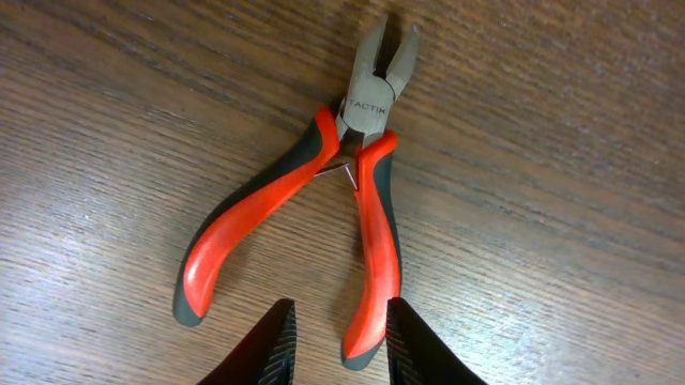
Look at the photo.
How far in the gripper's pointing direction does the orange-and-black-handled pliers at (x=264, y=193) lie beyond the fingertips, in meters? 0.020 m
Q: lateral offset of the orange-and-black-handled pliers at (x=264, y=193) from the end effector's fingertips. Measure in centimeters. 2.2 cm left
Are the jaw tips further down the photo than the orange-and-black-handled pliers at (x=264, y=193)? yes
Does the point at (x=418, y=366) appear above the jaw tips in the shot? no
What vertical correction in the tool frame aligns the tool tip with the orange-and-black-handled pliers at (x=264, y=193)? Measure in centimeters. 2.8 cm up
